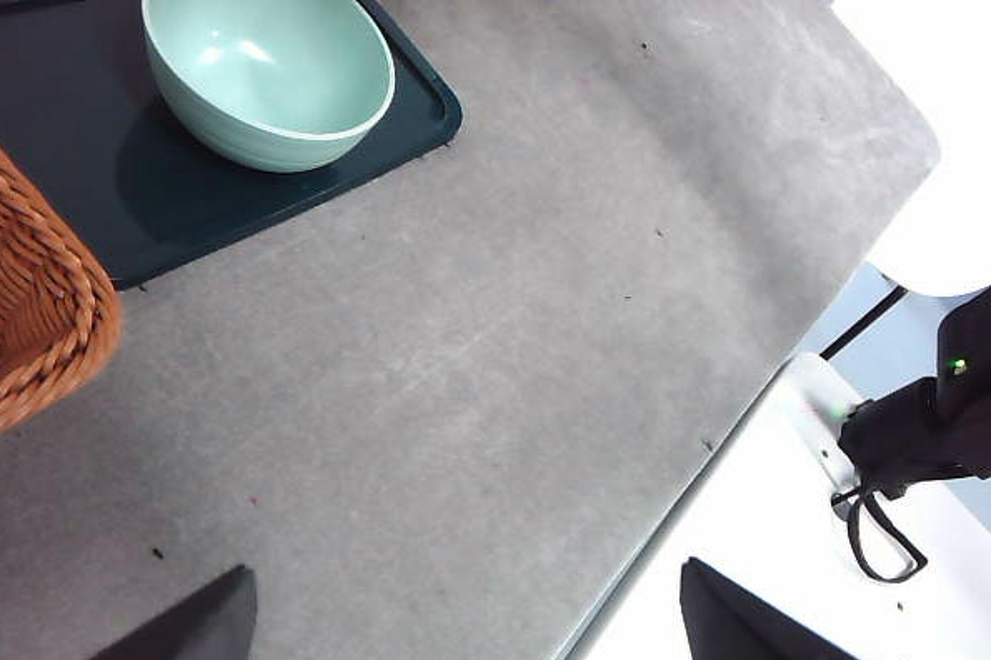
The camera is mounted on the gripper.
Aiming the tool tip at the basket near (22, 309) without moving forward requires 17 centimetres left and 0 centimetres up.
